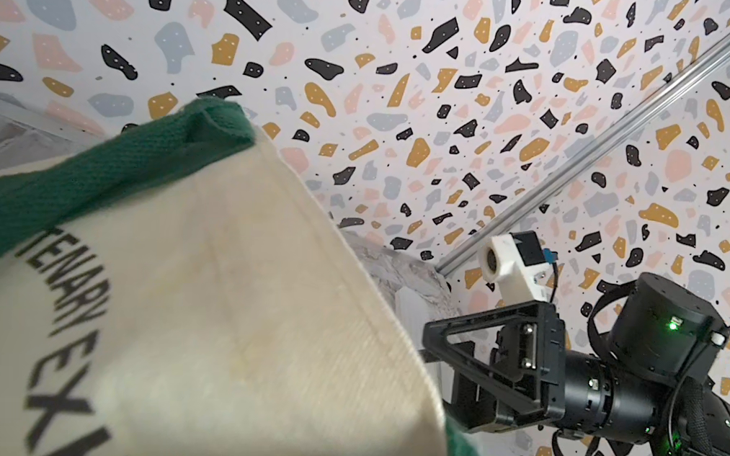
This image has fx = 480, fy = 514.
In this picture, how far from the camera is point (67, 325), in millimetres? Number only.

149

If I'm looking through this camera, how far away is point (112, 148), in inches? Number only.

7.0

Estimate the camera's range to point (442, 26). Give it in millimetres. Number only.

627

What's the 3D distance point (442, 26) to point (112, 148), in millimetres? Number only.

533

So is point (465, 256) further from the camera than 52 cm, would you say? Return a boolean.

True

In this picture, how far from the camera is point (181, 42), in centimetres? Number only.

56.2

